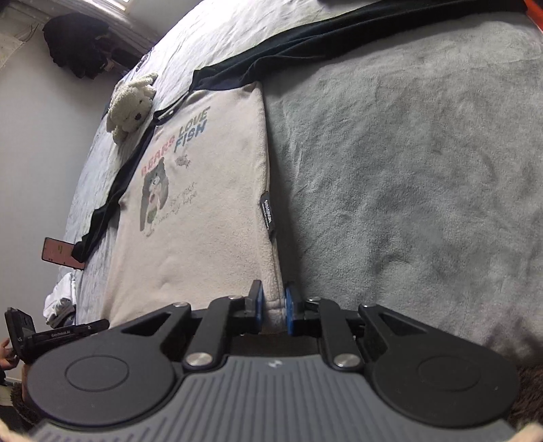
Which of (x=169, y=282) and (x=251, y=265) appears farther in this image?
(x=169, y=282)

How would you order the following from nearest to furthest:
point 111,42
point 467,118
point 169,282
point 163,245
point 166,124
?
point 467,118 → point 169,282 → point 163,245 → point 166,124 → point 111,42

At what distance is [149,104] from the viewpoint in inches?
23.24

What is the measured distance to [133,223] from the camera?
394mm

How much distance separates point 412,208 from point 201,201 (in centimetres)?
21.1

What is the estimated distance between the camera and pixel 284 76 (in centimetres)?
27.1

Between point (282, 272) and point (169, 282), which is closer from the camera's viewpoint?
point (282, 272)

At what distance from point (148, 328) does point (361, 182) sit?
164 millimetres

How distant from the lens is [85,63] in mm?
1530

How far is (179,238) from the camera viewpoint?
0.262 m

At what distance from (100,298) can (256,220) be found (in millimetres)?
465

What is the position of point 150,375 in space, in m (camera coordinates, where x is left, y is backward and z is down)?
(0.029, -0.047, 0.036)

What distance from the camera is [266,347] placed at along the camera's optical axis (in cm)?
16.1

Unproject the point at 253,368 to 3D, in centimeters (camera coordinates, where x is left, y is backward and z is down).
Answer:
(0.5, -5.5, 3.5)

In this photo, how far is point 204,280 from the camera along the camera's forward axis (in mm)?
217

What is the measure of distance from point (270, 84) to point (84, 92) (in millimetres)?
2630

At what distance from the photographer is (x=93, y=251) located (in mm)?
554

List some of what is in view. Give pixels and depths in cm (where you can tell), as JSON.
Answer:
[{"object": "small black label", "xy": [267, 213]}, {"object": "white plush toy", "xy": [131, 107], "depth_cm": 55.4}]
